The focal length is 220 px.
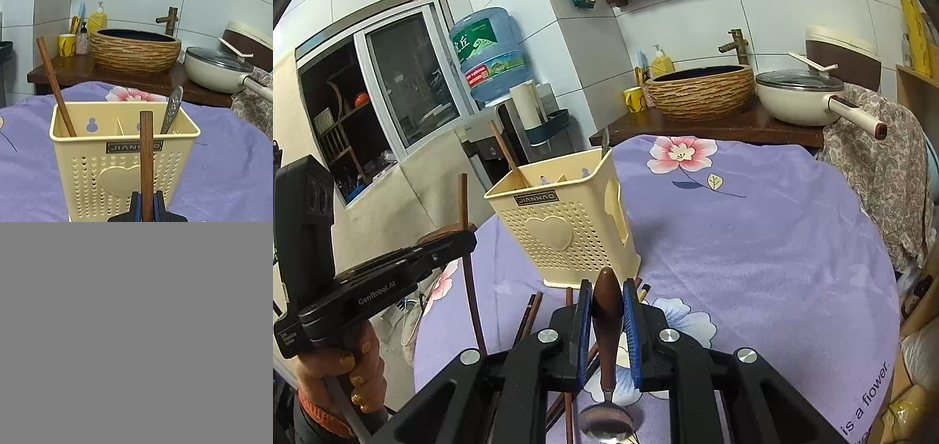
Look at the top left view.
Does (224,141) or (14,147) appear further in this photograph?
(224,141)

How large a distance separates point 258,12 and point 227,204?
3.756 feet

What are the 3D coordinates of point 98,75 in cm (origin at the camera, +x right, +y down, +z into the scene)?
(-14.2, -13.7, 82.0)

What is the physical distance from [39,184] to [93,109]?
0.17m

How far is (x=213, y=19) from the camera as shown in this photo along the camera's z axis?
1.07m

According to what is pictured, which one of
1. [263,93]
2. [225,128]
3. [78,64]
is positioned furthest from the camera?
[78,64]

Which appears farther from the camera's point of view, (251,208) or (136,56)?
(136,56)

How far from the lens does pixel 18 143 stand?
391 millimetres

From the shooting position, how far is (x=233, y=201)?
0.32 metres

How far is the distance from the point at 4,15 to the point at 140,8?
0.67 meters

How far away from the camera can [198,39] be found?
113.1cm

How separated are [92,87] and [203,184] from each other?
1.329 feet

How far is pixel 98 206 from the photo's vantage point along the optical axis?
0.23 m

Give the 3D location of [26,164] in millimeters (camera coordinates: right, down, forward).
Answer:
(-196, 88, 346)

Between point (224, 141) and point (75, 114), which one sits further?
point (224, 141)

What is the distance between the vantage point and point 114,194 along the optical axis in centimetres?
22.4

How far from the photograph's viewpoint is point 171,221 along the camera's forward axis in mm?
86

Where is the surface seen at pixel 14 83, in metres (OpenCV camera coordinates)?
(-0.542, -0.136, 0.873)

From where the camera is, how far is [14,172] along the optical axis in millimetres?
324

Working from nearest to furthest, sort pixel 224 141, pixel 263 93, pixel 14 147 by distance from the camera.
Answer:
pixel 14 147, pixel 224 141, pixel 263 93

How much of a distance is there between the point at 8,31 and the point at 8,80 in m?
0.22

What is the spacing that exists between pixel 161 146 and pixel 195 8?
3.523ft

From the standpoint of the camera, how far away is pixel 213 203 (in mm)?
316
